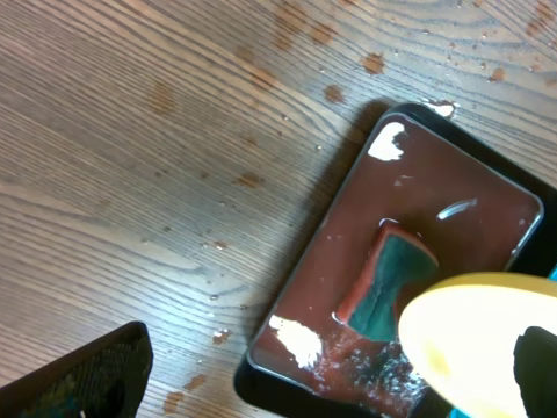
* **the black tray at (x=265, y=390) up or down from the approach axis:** down
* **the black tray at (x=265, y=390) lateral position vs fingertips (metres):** 0.061 left
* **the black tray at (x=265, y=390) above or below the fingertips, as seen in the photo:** below
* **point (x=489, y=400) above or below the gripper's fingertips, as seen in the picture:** below
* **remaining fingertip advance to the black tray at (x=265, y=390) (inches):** 6.1
